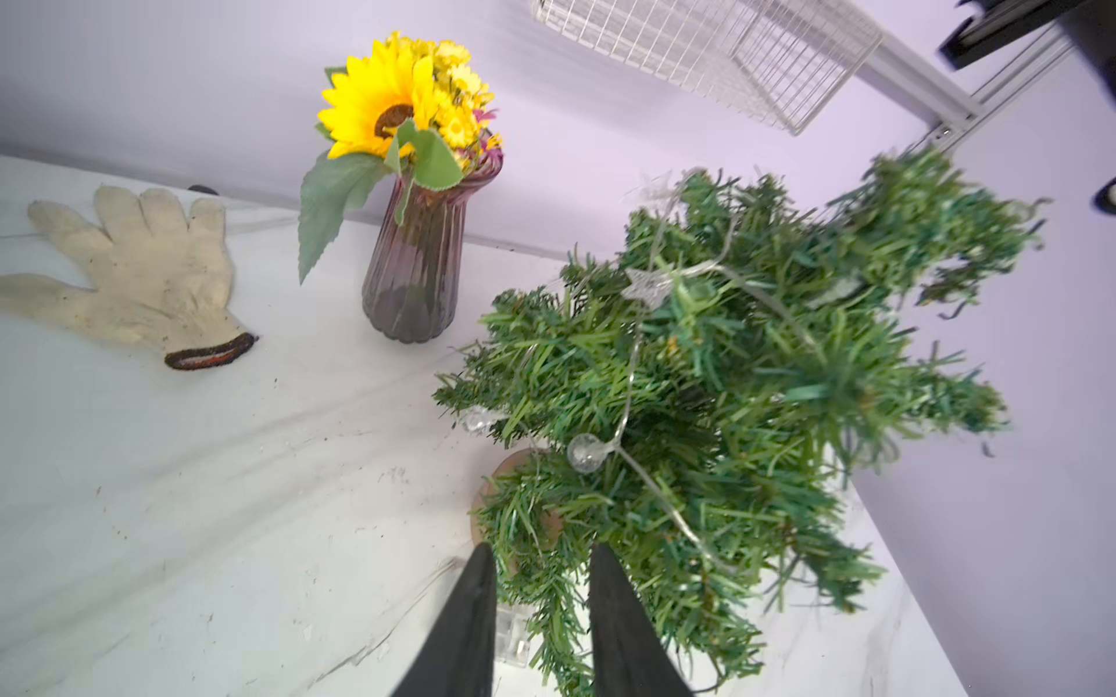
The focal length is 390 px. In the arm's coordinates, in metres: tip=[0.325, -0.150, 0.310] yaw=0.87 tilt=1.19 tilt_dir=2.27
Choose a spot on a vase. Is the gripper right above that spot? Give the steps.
Vase: pixel (408, 296)
Spot straight below the gripper: (399, 648)
Error right in the image ≈ -0.062 m, ignoring height (the point only appears right of the landing spot because of the viewpoint)
Error up in the image ≈ 0.261 m
Image right, in the arm's axes = (cos(yaw), sin(yaw)) = (cos(0.87), sin(0.87)) = (0.645, 0.764)
Image up, in the arm's axes = (-sin(yaw), cos(yaw)) = (-0.764, 0.645)
Move = error right × image right + error up × image up = -0.062 × (0.645, 0.764) + 0.261 × (-0.764, 0.645) = (-0.239, 0.121) m
New position = tip + move = (0.325, -0.150) + (-0.239, 0.121) = (0.086, -0.029) m
Length of the move = √((-0.239)² + 0.121²) = 0.268 m
Lined up (within 0.02 m)? 0.268 ≥ 0.02, so no
